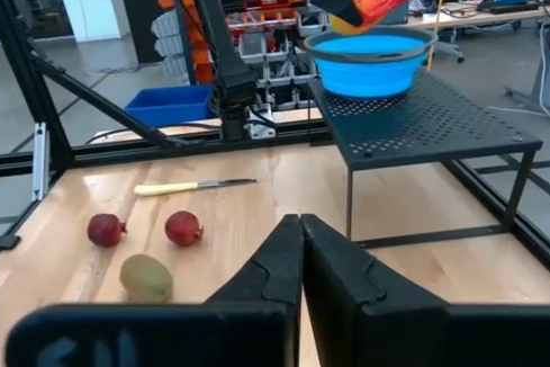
> the dark red round fruit seen at (185, 231), width
Give it in inches. Number only.
1.8
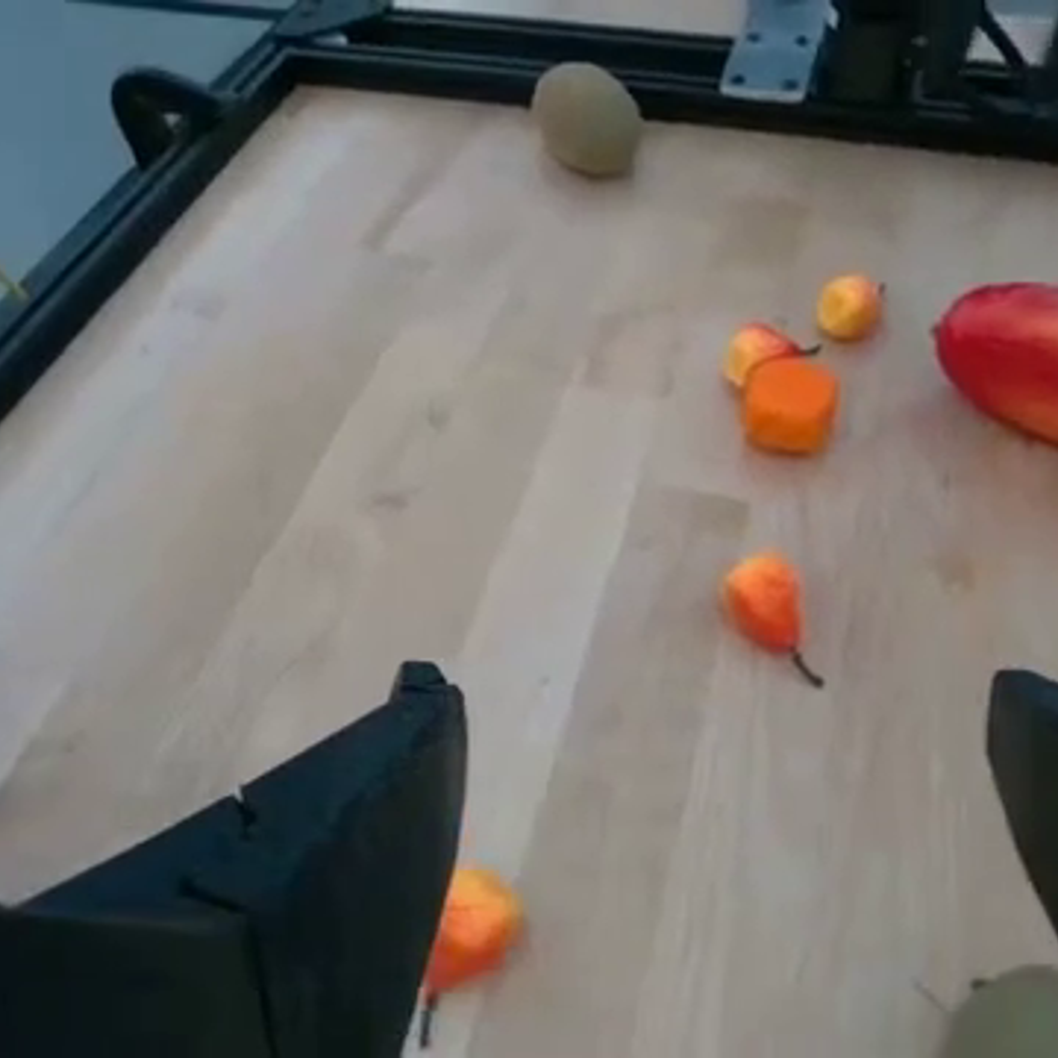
> the olive-green oval fruit seen at (586, 113), width
Give it in inches. Number only.
2.4
